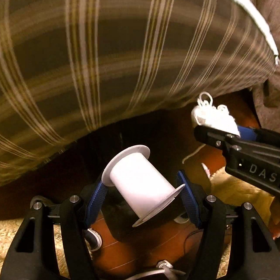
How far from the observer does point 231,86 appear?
227 mm

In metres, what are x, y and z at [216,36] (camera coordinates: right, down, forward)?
(0.065, -0.090, 0.075)

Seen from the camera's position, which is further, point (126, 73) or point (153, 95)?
point (153, 95)

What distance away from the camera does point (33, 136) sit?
83 mm

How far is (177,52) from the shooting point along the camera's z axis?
80 mm

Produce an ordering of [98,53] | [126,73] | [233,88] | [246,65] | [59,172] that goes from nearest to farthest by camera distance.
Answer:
[98,53], [126,73], [246,65], [233,88], [59,172]

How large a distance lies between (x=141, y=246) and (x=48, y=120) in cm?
45.0

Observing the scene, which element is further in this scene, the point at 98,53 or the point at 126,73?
the point at 126,73

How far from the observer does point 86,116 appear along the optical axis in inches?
3.96

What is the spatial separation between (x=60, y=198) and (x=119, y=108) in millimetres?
373

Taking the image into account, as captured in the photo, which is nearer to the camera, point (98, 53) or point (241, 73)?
point (98, 53)

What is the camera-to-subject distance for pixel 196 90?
16.1 cm

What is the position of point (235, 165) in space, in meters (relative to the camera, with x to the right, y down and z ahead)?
(0.061, 0.016, 0.069)

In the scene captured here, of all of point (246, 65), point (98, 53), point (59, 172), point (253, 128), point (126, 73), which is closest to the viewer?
point (98, 53)

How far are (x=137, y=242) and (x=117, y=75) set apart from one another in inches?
18.01

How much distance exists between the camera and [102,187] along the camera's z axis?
96 millimetres

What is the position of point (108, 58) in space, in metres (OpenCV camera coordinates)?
(-0.017, -0.045, 0.063)

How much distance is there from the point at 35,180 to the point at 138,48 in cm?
46.7

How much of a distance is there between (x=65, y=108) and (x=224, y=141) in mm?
126

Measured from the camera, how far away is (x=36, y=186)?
12.56 inches

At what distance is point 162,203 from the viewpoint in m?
0.076

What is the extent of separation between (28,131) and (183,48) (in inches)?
5.13

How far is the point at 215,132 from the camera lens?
0.371 ft
